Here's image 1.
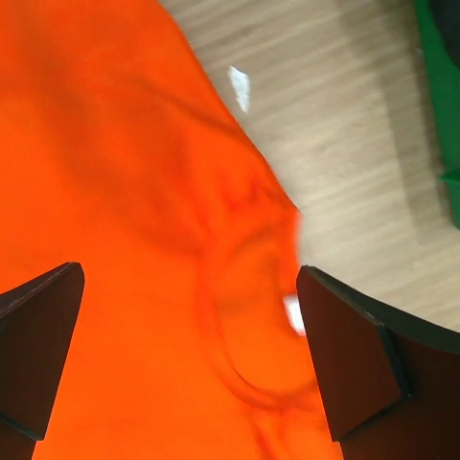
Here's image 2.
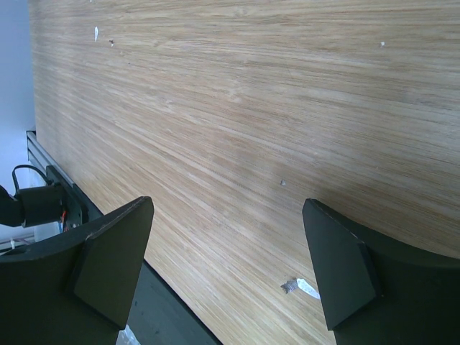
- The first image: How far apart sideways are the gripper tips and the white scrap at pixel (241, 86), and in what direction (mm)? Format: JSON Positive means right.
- {"right_mm": 32}
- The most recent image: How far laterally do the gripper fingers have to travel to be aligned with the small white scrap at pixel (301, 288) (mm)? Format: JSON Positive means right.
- {"right_mm": 44}
